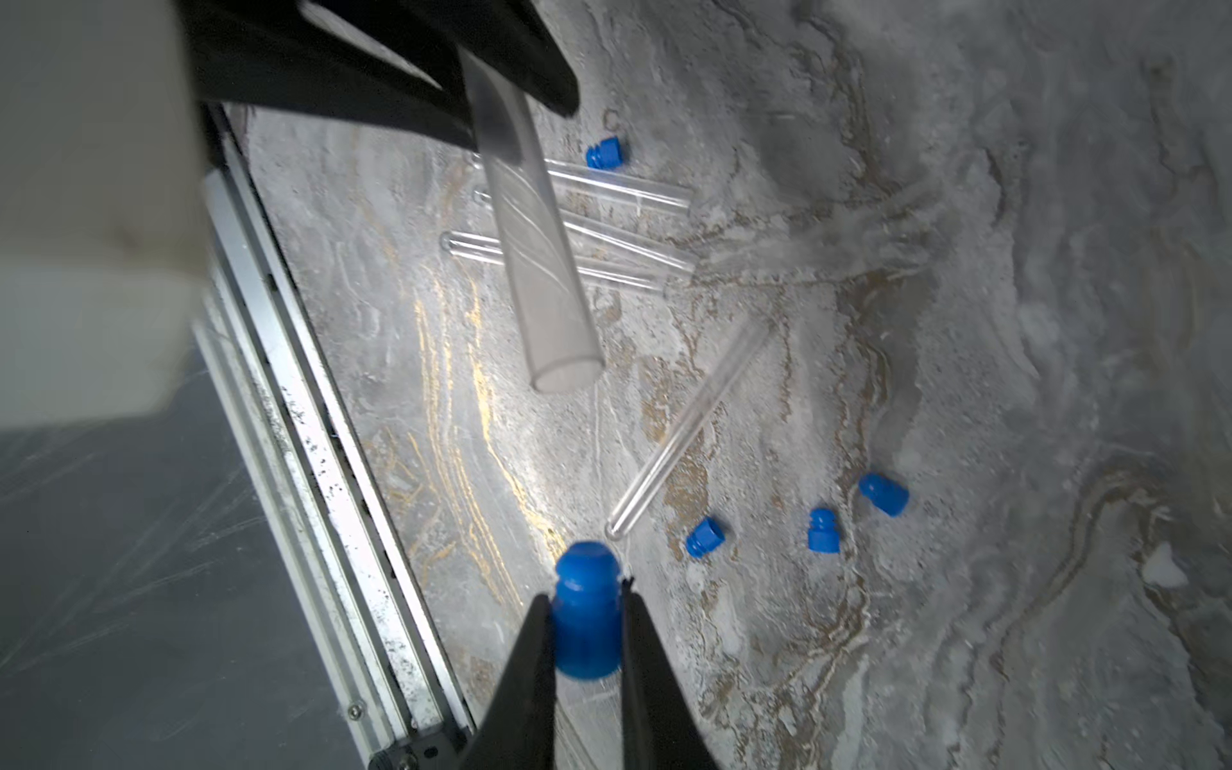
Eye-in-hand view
What distance is the blue stopper seen at [588, 617] from the camera at, in centimeters? Roughly is fine. Answer in JSON.

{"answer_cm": 8}

